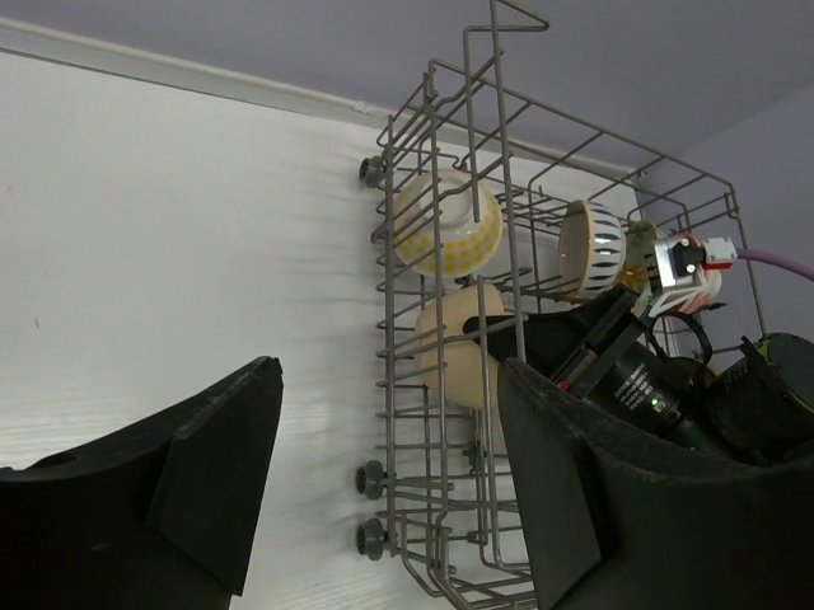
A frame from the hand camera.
Left/right offset of the yellow-dotted bowl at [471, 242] with respect to the end effector?
Answer:
63mm right
How far in the gripper's pointing direction does the yellow-dotted bowl lie beyond the fingertips?
Answer:
260mm
